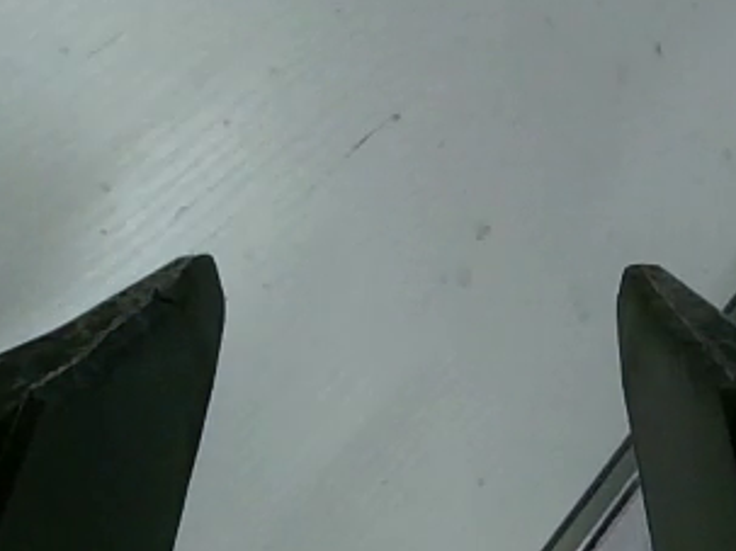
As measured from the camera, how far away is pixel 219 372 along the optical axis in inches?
10.13

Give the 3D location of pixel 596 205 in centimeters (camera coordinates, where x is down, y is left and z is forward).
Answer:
(-2.4, -7.9, 32.3)

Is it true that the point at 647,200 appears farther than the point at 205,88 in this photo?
Yes

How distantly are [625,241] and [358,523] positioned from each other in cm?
13.4

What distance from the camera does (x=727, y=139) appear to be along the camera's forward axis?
1.170ft

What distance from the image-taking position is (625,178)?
329 mm

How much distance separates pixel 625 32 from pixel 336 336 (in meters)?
0.15

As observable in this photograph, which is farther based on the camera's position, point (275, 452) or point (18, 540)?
point (275, 452)

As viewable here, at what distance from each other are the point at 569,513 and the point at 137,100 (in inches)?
8.18

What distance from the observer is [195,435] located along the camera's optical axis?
147 mm

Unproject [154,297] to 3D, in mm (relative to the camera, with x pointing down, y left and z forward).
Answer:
(3, 27, 127)

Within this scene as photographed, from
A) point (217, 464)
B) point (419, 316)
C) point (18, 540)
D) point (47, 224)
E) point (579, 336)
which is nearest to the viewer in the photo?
point (18, 540)

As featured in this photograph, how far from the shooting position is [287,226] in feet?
0.86

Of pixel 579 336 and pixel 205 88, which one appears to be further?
pixel 579 336

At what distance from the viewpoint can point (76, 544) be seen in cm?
10.4

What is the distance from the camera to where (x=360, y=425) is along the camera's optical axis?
28.4 cm

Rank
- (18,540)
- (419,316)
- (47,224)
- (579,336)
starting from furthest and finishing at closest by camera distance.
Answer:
(579,336) → (419,316) → (47,224) → (18,540)

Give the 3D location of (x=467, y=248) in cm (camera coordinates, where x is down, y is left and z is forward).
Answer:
(-0.9, -3.1, 29.5)

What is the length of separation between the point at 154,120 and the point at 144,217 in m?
0.02

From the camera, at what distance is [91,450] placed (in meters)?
0.11

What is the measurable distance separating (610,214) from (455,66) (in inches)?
3.35

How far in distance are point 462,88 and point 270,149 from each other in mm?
67

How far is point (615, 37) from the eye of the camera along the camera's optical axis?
0.32m
